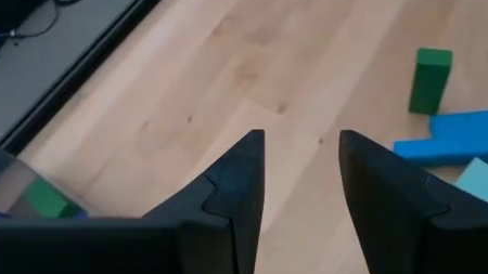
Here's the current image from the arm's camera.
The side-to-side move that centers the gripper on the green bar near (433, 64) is 10.7 cm to the right.
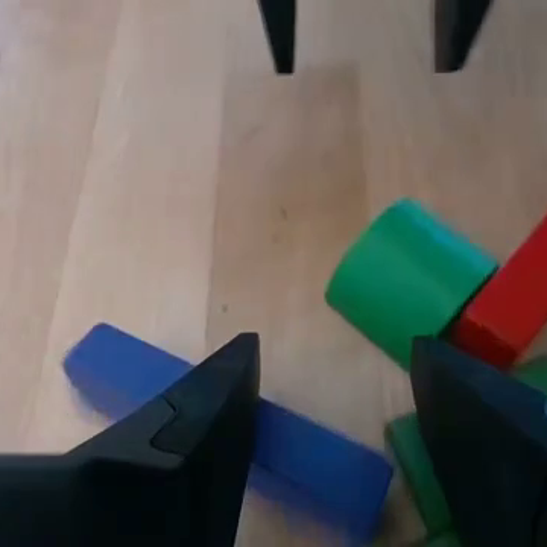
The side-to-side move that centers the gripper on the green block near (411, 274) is 1.8 cm to the right.
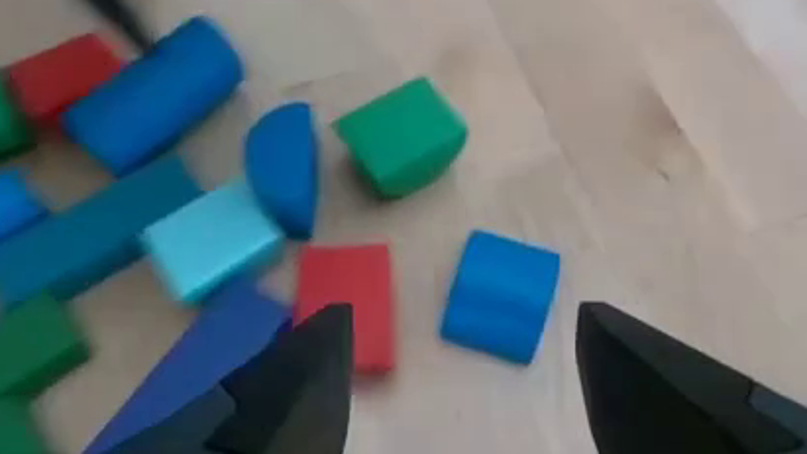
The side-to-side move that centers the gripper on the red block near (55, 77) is 13.9 cm to the left.
